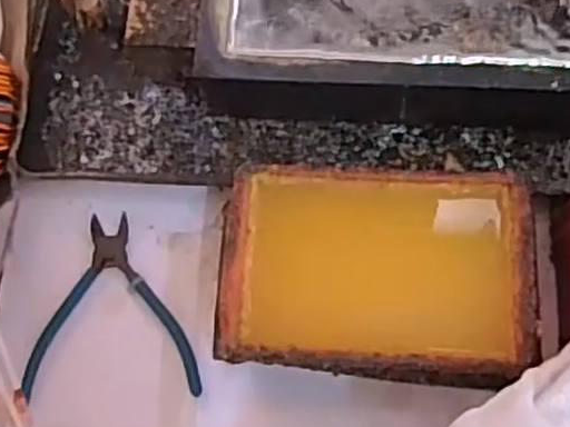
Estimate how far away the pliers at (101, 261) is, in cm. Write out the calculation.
Edges: (124, 213), (27, 401)
Physical size across the line of sight ≈ 15.4 cm
Size in pixels = sqrt((124 - 27)^2 + (401 - 213)^2) = 212 px
Focal length ≈ 790 px
Depth = focal length * physical size / size in pixels = 790 * 15.4 / 212 = 57.4 cm
